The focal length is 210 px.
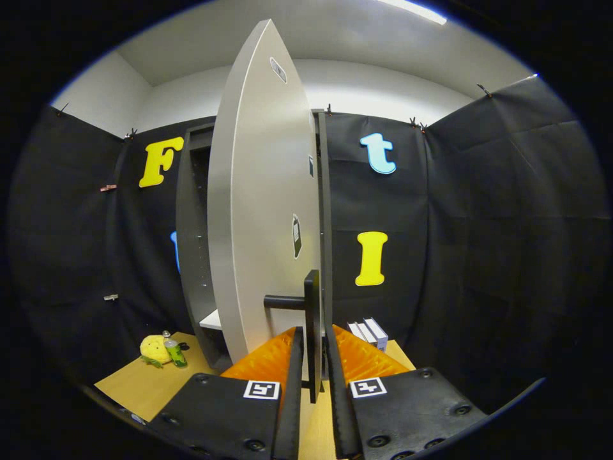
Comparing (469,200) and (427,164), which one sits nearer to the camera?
(469,200)

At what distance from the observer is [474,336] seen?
1.890 feet

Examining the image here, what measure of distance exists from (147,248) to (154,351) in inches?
22.24

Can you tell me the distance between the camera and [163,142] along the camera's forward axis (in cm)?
83.5

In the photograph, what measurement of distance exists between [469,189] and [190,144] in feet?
3.561

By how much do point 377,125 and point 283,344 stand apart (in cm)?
119.7

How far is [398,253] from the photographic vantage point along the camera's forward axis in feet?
3.135

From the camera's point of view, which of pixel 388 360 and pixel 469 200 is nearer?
pixel 388 360

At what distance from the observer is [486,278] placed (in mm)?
607

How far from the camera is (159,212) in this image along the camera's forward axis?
2.720ft

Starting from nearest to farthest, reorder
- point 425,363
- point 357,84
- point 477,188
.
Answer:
point 477,188 → point 425,363 → point 357,84

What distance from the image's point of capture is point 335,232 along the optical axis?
0.945 m

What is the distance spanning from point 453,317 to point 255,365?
3.435 ft

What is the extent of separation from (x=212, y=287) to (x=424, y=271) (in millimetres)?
988

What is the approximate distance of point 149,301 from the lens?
79.7 centimetres

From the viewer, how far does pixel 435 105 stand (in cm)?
99.0

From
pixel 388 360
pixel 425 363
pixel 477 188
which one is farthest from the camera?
pixel 425 363

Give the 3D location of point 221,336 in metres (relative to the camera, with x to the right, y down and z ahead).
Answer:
(-0.283, 0.394, 0.560)

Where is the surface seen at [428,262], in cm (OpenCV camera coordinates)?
(62.7, 18.9, 93.9)

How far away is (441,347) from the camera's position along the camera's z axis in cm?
73.0

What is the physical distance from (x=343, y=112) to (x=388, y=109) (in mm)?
294

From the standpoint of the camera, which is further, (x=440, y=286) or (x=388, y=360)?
(x=440, y=286)

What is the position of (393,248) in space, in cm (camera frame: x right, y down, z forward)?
(42.1, 10.3, 95.5)
